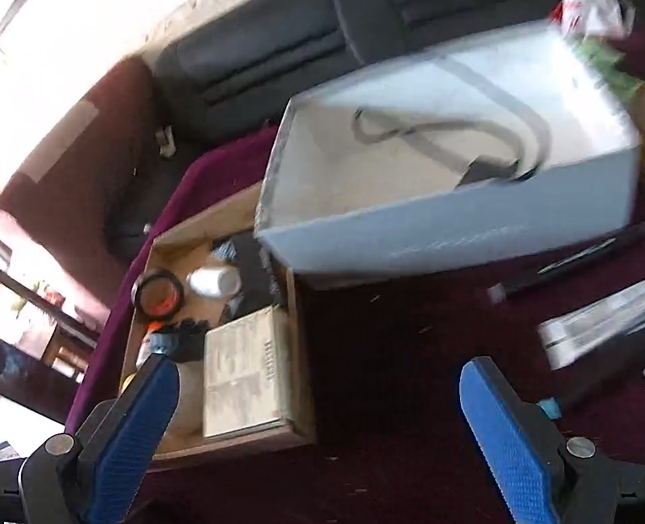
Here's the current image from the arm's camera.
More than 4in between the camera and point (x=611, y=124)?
yes
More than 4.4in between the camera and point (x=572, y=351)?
yes
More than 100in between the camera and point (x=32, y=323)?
no
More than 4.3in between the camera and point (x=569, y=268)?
yes
